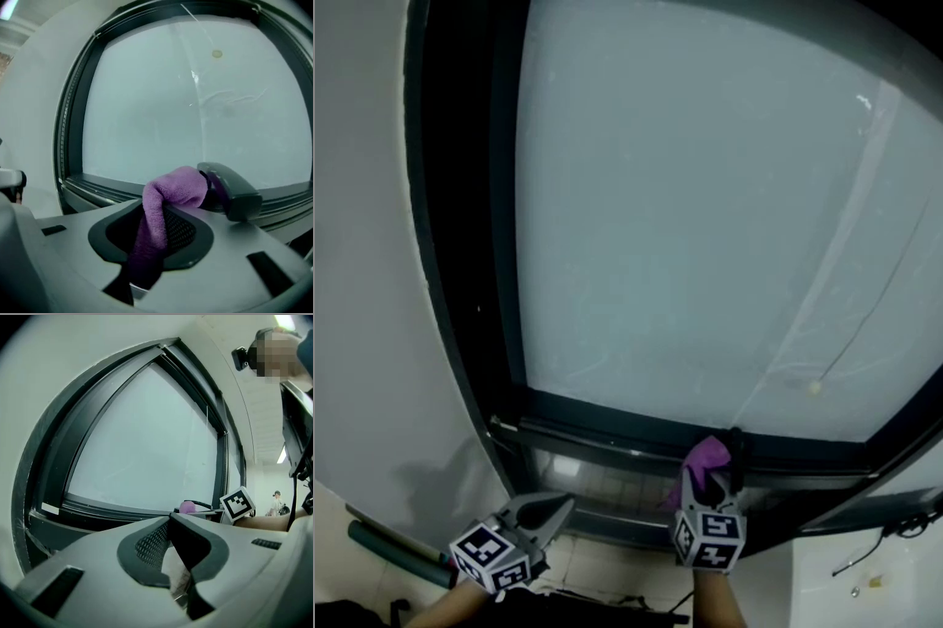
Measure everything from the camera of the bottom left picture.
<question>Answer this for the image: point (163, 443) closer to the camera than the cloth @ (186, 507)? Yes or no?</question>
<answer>No</answer>
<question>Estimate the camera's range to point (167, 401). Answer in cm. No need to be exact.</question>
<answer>About 39 centimeters</answer>
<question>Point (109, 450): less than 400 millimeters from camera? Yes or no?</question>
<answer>Yes</answer>
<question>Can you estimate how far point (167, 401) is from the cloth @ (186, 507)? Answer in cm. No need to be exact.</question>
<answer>About 48 centimeters</answer>
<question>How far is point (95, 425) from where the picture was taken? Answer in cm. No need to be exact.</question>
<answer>About 22 centimeters</answer>
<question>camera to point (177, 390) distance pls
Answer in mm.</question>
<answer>About 441 millimeters</answer>
